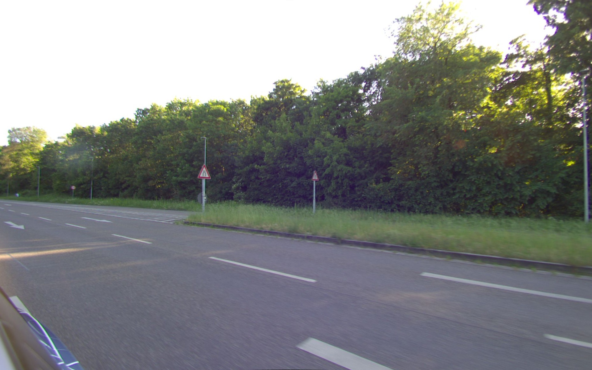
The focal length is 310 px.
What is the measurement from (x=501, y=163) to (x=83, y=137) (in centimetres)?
7521

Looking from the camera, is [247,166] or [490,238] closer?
[490,238]

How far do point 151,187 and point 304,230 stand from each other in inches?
1606

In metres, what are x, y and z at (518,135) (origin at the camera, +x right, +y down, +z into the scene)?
(15.12, -3.15, 20.50)

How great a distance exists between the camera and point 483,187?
68.0ft

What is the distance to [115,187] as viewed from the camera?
188ft

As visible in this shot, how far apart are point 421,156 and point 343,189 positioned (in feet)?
24.8

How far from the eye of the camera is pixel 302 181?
29.0 m

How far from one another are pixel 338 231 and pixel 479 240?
12.7 feet

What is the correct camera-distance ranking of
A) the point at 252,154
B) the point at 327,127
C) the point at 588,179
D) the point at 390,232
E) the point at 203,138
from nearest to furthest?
the point at 390,232 < the point at 588,179 < the point at 327,127 < the point at 252,154 < the point at 203,138

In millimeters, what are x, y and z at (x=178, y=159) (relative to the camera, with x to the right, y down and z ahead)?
(-15623, -3229, 42427)

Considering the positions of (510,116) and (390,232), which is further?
(510,116)

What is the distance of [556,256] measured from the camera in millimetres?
6068

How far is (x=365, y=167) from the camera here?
26.6 meters

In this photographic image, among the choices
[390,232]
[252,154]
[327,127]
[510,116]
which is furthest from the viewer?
[252,154]

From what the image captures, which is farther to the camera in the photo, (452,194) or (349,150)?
(349,150)

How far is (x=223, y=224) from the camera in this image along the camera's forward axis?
1288cm

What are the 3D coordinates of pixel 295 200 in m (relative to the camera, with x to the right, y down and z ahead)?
(0.41, 1.59, 30.41)

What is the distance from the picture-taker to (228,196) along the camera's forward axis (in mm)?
38923

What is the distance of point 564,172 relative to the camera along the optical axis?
58.6 ft

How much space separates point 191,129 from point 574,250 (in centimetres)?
4071

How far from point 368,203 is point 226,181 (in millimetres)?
20960

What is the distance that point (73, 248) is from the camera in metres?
8.56
